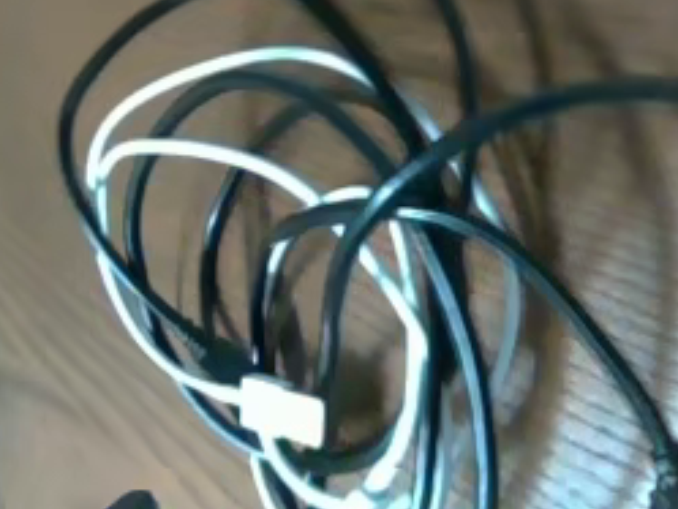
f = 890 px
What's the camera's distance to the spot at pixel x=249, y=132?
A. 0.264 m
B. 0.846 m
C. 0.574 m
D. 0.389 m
A.
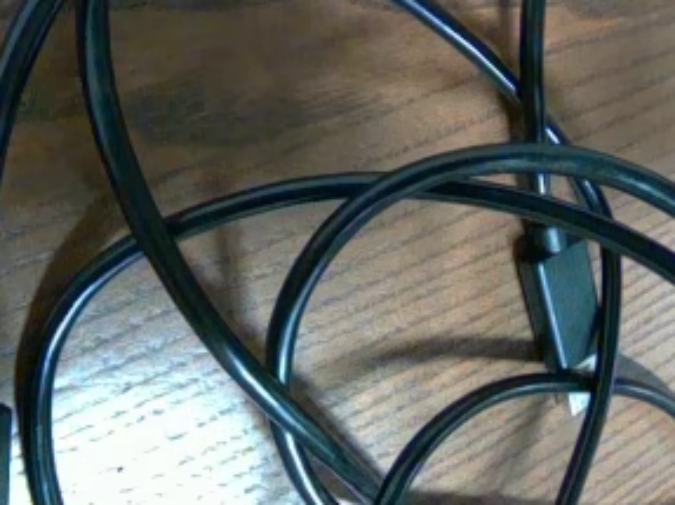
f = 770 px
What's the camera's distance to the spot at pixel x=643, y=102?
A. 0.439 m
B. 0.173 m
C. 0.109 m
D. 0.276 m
B.
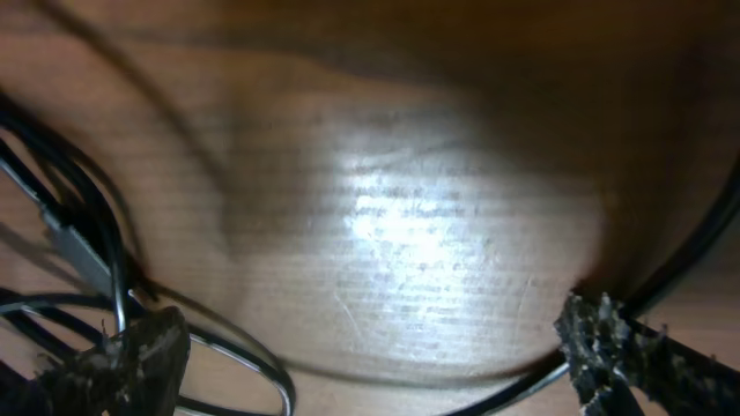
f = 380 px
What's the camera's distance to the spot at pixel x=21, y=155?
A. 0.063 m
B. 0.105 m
B.
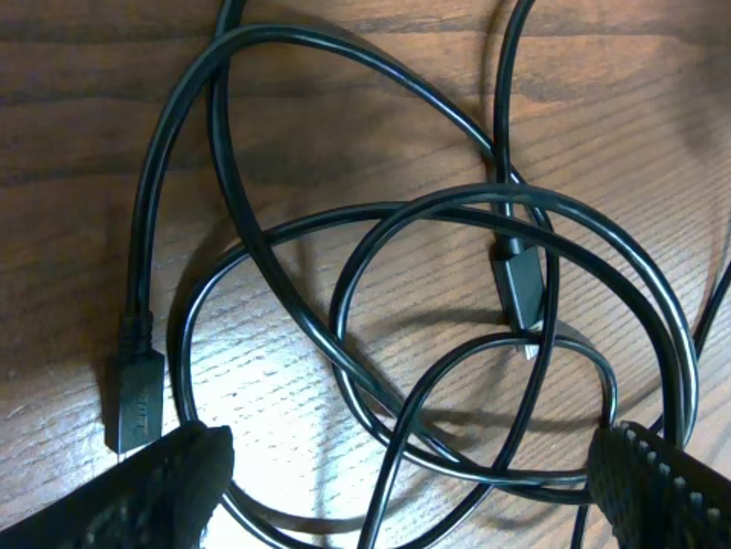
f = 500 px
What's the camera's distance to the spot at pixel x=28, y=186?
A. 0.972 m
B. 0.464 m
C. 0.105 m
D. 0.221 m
C.
